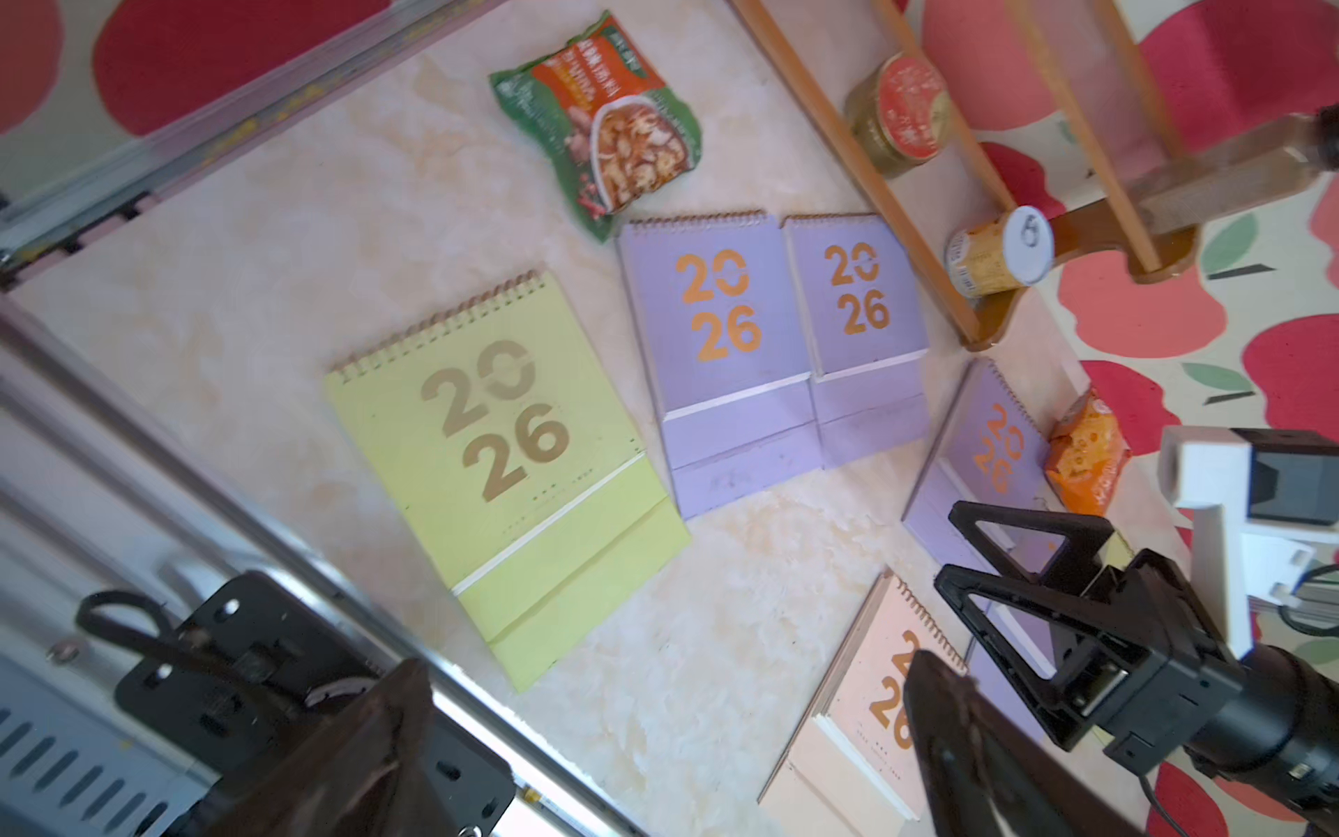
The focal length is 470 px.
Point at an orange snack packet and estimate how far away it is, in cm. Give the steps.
Position in the image: (1090, 451)
Edges: (1051, 436), (1122, 468)
Size in the image = √((1122 - 1051)² + (468 - 436)²) = 78 px
Real size ≈ 8.7 cm
Depth = focal length × real size / size in the image = 470 × 8.7 / 78 = 52.4 cm
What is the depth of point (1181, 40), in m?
0.404
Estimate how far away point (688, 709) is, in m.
0.349
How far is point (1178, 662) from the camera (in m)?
0.178
